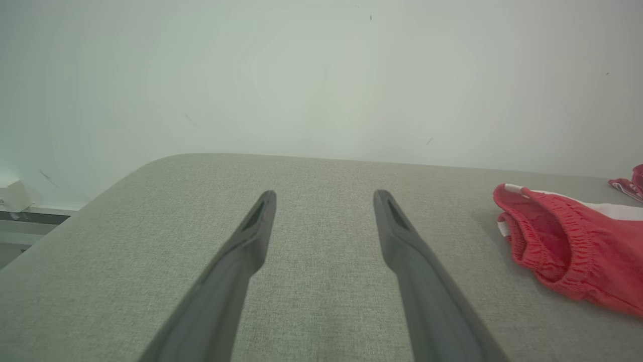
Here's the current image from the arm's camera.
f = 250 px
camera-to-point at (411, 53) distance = 51.4 cm
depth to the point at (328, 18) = 48.5 cm
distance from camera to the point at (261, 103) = 56.4 cm
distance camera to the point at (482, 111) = 57.0 cm
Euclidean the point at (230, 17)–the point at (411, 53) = 38.5 cm
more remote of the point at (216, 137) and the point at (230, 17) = the point at (216, 137)
